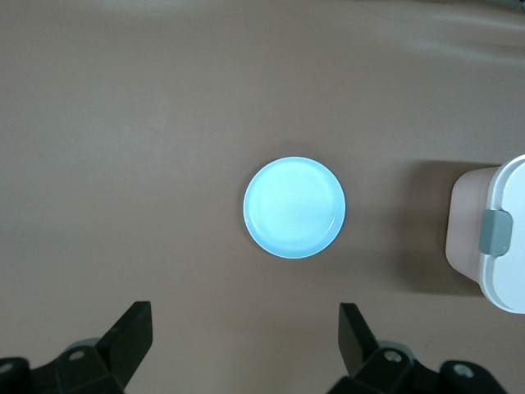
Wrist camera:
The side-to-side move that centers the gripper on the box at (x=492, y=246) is 33.7 cm right.
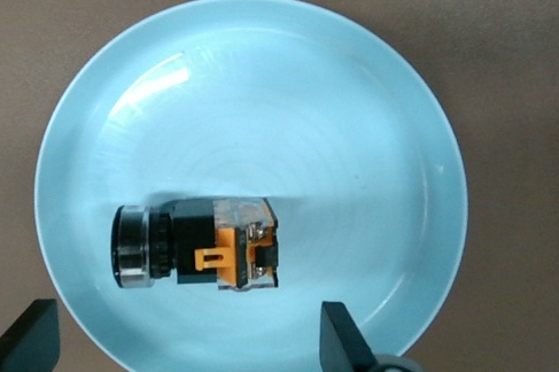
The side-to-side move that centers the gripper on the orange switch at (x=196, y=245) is 0.2 cm right.
